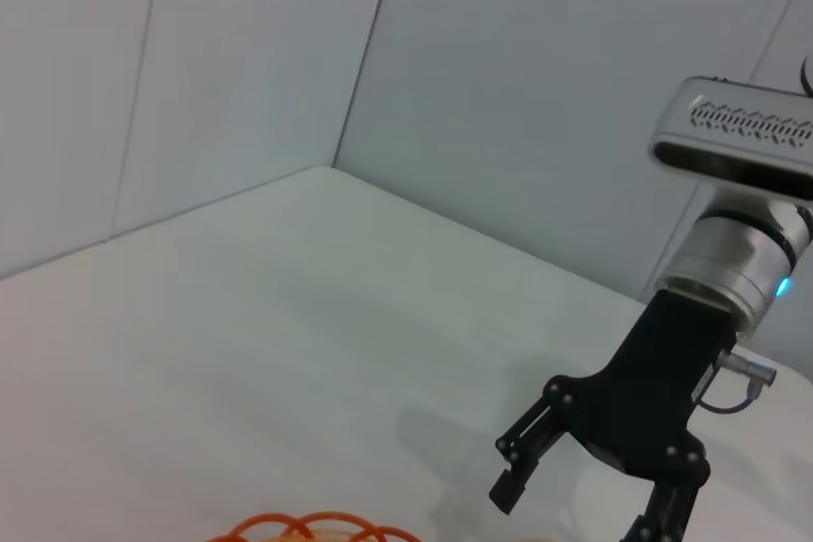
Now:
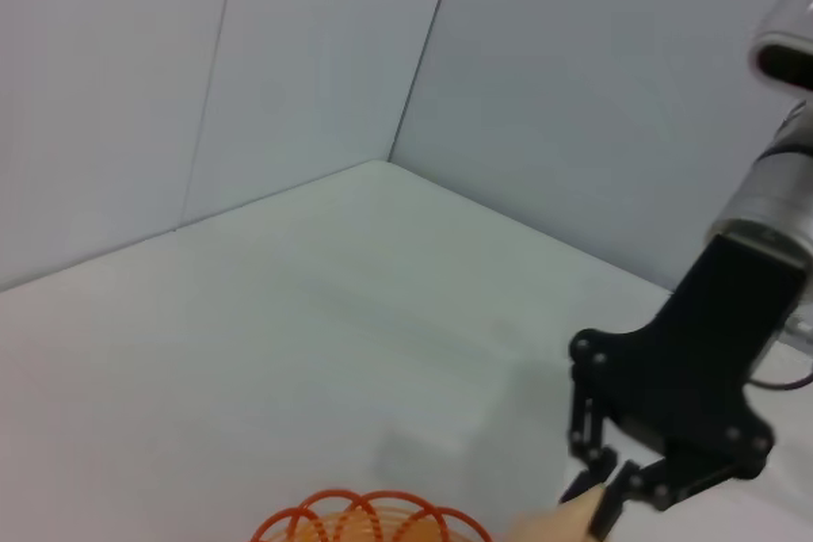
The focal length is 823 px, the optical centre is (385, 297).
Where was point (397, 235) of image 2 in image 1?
[341, 242]
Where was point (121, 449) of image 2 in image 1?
[41, 477]
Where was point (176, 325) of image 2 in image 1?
[105, 342]
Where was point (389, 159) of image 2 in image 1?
[333, 164]
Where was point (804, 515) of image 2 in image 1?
[754, 517]
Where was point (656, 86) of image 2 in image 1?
[597, 89]
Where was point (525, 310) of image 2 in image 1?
[472, 317]
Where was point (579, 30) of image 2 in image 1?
[520, 34]
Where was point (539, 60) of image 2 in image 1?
[482, 64]
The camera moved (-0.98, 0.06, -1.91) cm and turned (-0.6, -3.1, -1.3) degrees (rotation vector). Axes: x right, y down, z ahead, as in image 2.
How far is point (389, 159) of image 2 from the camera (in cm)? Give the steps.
Match in image 1: (333, 164)
Lens distortion: small
With the camera's turn undone = (333, 164) rotated by (0.6, 3.1, 1.3) degrees = (381, 155)
Disparity in x = 381 - 389 = -8 px, too small to triangulate
Estimated depth: about 105.5 cm
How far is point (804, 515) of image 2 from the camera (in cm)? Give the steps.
Match in image 1: (754, 517)
Lens distortion: small
With the camera's turn undone = (754, 517) rotated by (0.6, 3.1, 1.3) degrees = (803, 522)
Disparity in y = 522 - 515 = 7 px, too small to triangulate
Estimated depth: about 61.5 cm
